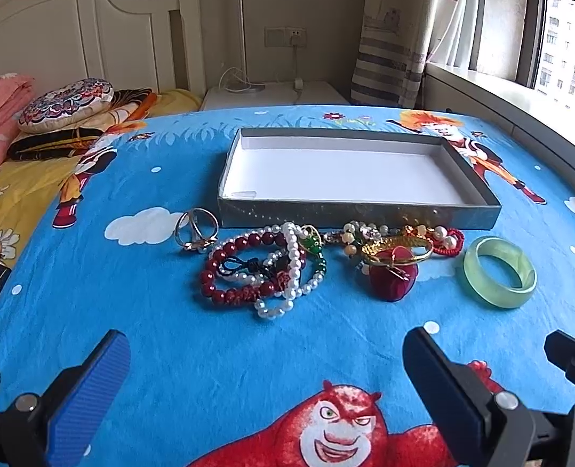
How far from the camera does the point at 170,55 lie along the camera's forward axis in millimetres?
1146

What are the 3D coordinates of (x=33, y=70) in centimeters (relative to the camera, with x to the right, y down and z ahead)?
(-112.9, -75.4, 101.9)

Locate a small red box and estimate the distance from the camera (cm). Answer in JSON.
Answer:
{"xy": [392, 278], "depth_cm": 23.6}

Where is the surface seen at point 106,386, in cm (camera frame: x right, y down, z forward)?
(-5.6, 4.8, 8.3)

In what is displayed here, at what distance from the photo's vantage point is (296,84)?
3.859ft

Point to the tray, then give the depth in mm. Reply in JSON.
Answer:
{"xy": [353, 216], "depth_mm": 296}

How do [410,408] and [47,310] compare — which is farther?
[47,310]

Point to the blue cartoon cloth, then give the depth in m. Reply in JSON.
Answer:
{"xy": [214, 369], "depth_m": 0.197}

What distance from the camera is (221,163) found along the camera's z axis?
0.40 meters

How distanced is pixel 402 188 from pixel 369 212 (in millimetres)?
96

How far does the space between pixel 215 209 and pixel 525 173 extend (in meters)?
0.48

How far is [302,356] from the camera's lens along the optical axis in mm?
207

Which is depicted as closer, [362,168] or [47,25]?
[362,168]

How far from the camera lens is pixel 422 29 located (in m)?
0.73

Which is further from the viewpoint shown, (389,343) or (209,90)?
(209,90)

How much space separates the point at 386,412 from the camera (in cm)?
17.4

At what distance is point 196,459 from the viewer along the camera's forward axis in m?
0.15

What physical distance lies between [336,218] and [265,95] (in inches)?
37.98

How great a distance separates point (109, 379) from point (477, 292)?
0.894ft

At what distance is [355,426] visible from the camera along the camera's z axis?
169 millimetres
